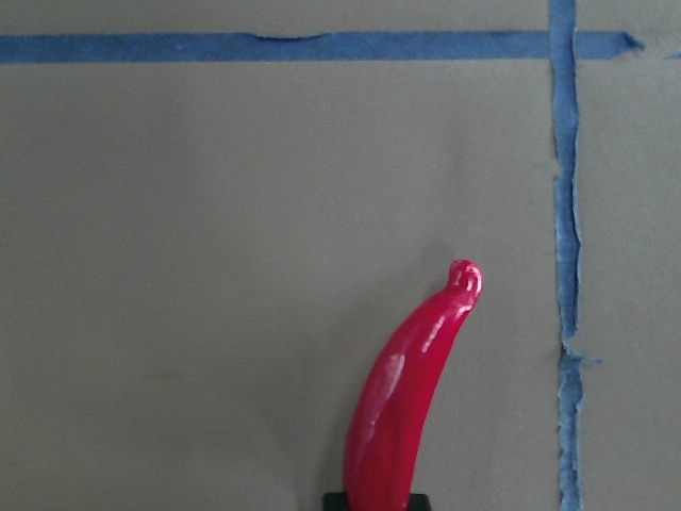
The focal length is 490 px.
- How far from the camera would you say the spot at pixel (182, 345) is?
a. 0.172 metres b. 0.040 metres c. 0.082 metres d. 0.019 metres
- a
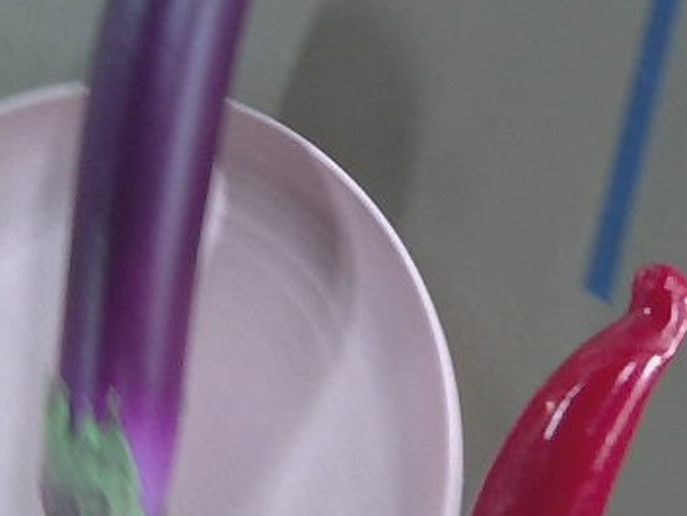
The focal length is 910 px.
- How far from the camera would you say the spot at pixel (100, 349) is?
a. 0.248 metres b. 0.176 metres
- a
